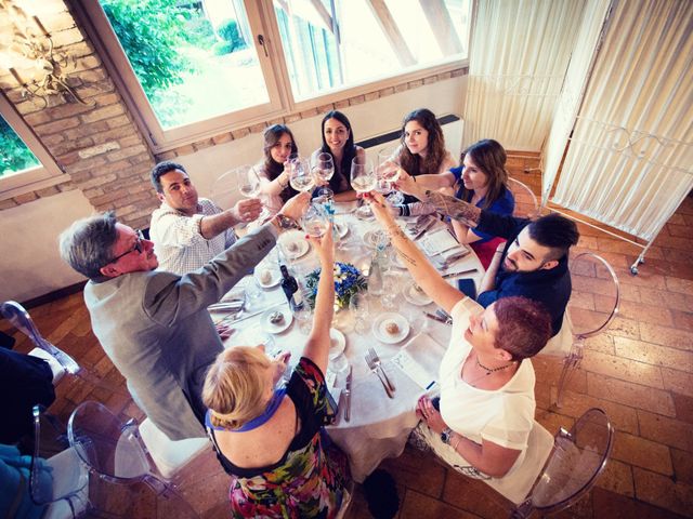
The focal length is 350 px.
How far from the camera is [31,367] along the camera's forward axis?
204 cm

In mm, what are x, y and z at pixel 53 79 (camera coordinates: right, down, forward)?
(-2274, -1400, 2684)

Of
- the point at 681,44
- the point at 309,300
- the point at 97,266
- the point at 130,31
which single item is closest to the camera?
the point at 97,266

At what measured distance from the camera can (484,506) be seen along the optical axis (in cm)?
195

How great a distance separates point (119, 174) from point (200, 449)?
274cm

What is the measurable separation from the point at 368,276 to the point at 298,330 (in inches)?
18.2

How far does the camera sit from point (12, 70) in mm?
2600

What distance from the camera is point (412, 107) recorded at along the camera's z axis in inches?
173

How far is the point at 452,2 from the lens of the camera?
4.25 metres

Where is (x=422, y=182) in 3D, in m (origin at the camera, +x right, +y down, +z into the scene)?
(0.59, -0.60, 2.69)

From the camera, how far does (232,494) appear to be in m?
1.41

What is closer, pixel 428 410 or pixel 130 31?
pixel 428 410

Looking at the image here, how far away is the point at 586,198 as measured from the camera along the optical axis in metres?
3.57

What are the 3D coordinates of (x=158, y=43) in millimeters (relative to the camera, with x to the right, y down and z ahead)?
(-1783, -2051, 3281)

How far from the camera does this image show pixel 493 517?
1.91 metres

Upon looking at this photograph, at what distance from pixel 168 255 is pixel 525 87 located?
4.34 m

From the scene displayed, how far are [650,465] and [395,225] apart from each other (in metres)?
2.11

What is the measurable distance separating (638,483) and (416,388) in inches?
64.1

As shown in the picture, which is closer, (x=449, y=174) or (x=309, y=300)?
(x=309, y=300)

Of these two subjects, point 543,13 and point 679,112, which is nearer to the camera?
point 679,112

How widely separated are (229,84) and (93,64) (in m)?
1.22

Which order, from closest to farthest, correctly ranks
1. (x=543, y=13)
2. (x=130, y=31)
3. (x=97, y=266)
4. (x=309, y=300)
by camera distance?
(x=97, y=266)
(x=309, y=300)
(x=130, y=31)
(x=543, y=13)

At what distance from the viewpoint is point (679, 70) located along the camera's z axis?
257cm
